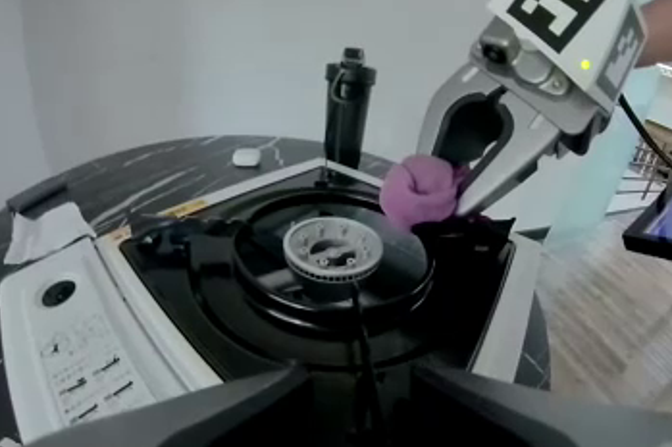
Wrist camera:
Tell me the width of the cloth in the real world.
56 millimeters
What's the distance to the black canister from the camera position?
474 millimeters
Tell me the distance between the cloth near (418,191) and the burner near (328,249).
74 millimeters
